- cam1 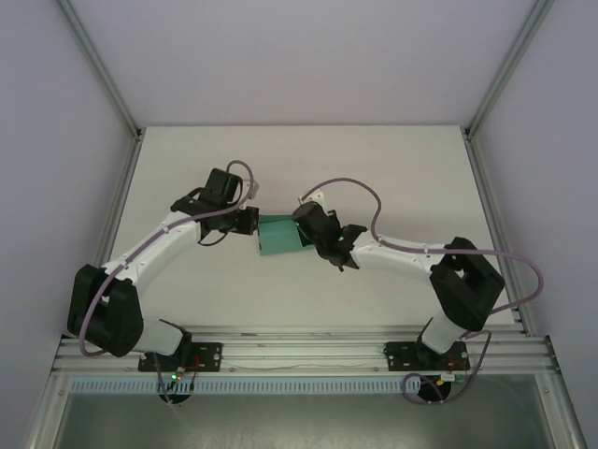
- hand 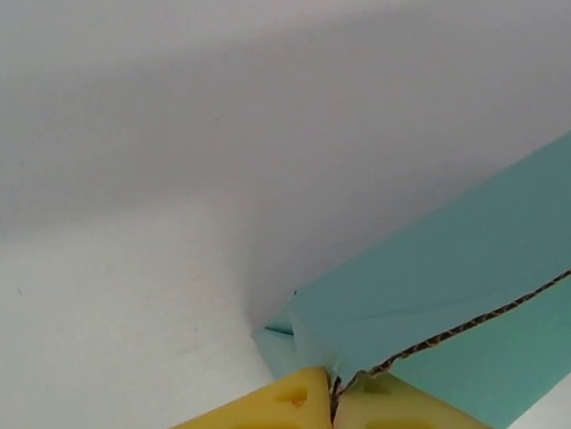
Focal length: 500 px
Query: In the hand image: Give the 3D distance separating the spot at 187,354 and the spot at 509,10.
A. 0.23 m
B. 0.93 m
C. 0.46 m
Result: A
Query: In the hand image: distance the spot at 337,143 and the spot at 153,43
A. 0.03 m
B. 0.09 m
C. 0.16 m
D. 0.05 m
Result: B
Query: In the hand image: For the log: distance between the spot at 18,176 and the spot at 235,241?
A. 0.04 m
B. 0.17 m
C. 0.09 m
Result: C
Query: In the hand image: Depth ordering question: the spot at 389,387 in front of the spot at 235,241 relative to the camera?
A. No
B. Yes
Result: B
